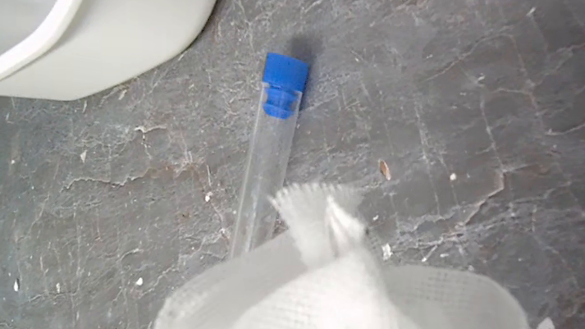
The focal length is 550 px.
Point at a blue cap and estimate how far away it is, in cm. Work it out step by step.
Position in the image: (283, 70)
Edge pixels: (274, 116), (289, 57)
Size in pixels = √((289 - 274)² + (116 - 57)²) = 61 px
True size ≈ 2.0 cm
Distance from the camera = focal length · true size / size in pixels = 550 · 2.0 / 61 = 18.0 cm
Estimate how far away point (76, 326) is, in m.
0.283
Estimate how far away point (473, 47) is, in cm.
16.7
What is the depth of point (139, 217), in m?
0.257
